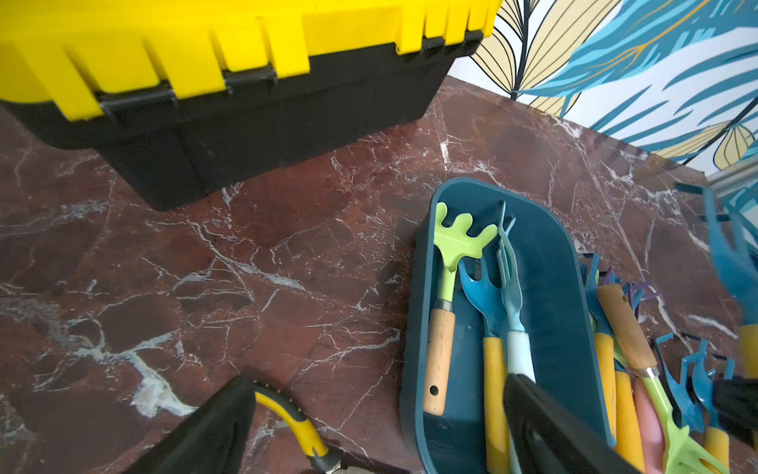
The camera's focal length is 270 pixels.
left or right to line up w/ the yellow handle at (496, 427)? Right
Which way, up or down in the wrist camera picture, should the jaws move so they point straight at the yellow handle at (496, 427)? Down
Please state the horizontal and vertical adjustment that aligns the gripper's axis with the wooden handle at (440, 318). Right by 2.2 inches, then down by 3.3 inches
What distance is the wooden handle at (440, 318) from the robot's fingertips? Roughly 6.3 inches
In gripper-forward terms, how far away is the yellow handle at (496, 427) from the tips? Roughly 2.6 inches
